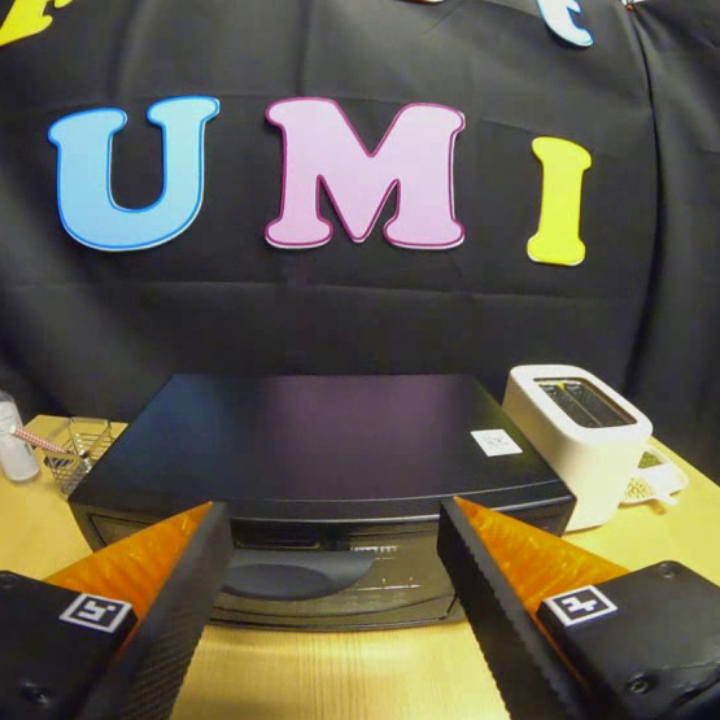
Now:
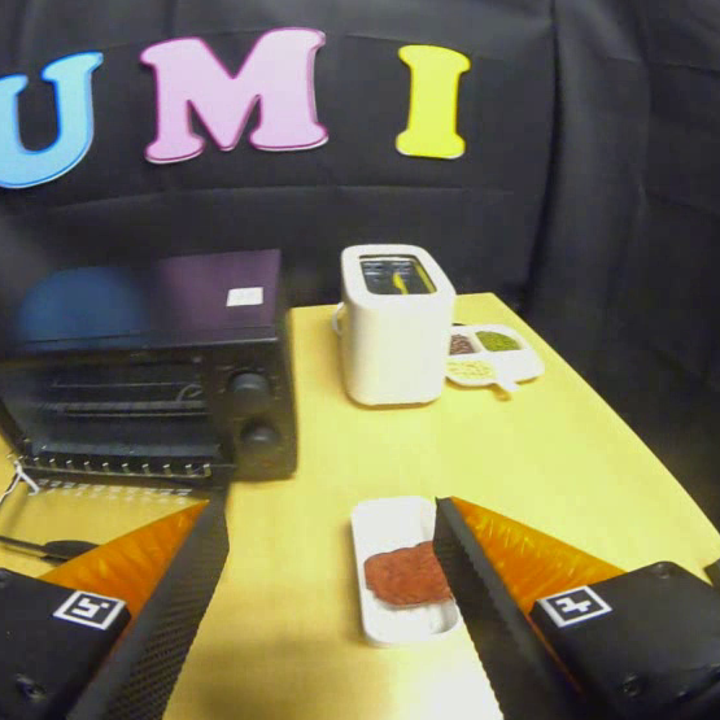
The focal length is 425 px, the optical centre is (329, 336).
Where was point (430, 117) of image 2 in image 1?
[557, 219]
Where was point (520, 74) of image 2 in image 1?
[629, 170]
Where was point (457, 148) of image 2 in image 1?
[579, 254]
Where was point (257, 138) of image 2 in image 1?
[392, 231]
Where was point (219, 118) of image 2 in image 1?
[353, 203]
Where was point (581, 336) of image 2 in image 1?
[673, 441]
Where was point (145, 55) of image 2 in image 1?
[273, 112]
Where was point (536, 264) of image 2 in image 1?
[634, 372]
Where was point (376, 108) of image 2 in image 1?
[508, 206]
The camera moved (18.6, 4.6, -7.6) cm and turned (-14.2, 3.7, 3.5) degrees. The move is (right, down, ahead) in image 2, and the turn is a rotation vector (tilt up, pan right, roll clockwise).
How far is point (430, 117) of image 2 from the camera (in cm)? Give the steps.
Same point in image 1: (557, 219)
Lens distortion: too large to triangulate
Depth: about 76.5 cm
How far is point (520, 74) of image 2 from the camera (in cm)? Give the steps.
Same point in image 1: (629, 170)
Lens distortion: too large to triangulate
Depth: about 73.5 cm
